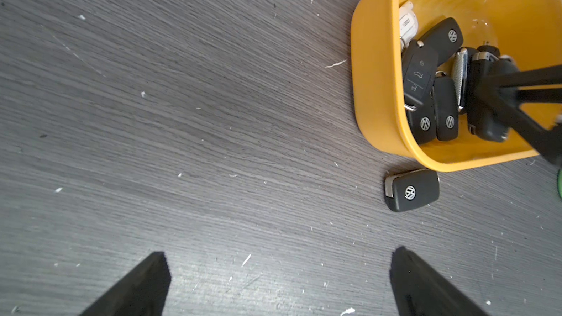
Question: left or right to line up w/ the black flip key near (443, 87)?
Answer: Right.

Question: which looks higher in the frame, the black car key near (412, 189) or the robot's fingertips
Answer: The black car key near (412, 189).

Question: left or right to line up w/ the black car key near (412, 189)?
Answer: Right.

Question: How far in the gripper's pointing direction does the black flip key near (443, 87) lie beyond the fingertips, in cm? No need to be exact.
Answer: 18 cm.

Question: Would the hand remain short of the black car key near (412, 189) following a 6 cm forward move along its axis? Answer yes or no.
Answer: Yes.

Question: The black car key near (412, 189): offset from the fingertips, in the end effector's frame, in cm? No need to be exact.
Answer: 13 cm right / 6 cm down / 12 cm forward.

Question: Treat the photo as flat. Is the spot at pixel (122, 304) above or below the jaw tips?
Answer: Below.

